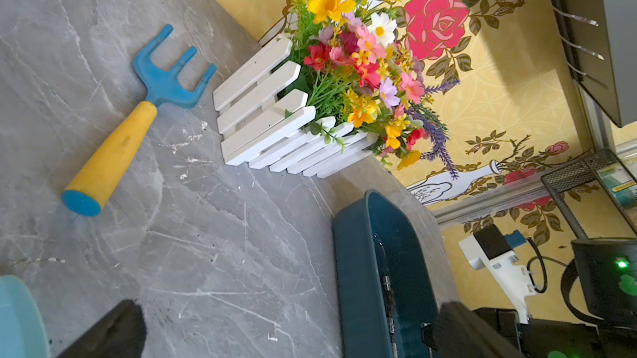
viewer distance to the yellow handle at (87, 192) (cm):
19.8
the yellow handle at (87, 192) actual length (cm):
9.9
